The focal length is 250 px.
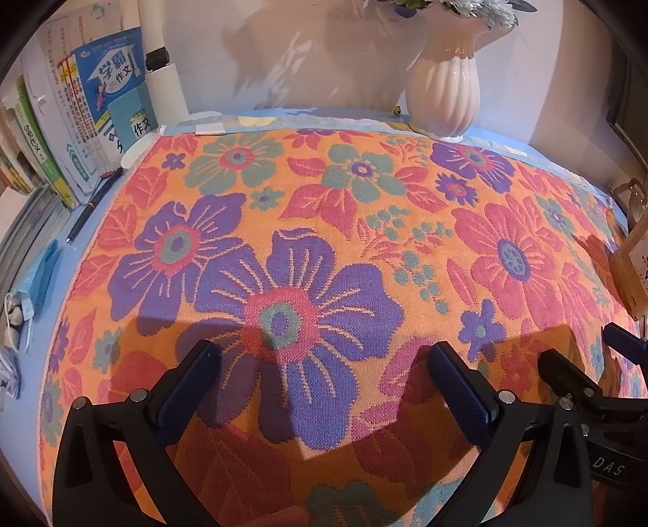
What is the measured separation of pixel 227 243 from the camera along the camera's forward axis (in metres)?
0.145

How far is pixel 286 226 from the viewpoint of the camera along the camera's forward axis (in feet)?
0.499

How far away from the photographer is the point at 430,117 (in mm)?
222

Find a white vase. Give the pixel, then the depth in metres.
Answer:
(444, 95), 0.191 metres

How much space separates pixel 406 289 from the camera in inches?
4.97

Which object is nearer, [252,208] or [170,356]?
[170,356]

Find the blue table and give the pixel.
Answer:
(62,271)

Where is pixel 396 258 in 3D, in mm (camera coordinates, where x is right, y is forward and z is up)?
(43, 138, 7)

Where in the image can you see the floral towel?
(324, 251)

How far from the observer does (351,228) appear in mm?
150

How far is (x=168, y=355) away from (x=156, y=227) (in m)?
0.101

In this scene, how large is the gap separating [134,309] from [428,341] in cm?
16.5

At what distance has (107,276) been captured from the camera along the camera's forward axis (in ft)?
0.421

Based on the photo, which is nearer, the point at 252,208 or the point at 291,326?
the point at 291,326

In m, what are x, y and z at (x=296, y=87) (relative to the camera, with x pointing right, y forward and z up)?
(-0.037, 0.292, 0.268)

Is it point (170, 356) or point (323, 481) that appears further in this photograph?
point (170, 356)

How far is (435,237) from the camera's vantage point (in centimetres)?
14.8

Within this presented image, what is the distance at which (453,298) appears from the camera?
0.123 metres

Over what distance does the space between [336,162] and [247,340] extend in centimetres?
15.3
